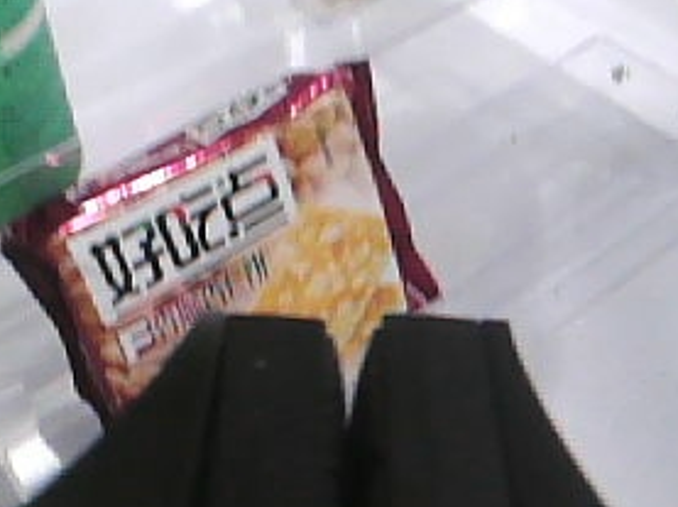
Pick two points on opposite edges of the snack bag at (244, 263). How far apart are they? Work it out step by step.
Physical size ≈ 13.0 cm
Opposite edges: (70, 359), (390, 184)
Size in the image = sqrt((390 - 70)^2 + (359 - 184)^2) = 365 px
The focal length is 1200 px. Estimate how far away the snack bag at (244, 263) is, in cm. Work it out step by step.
Depth = focal length * physical size / size in the image = 1200 * 13.0 / 365 = 42.7 cm
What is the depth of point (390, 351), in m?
0.11
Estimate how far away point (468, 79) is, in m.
0.62
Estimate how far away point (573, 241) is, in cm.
53.4
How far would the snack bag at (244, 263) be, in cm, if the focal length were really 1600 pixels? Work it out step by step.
Depth = focal length * physical size / size in the image = 1600 * 13.0 / 365 = 57.0 cm
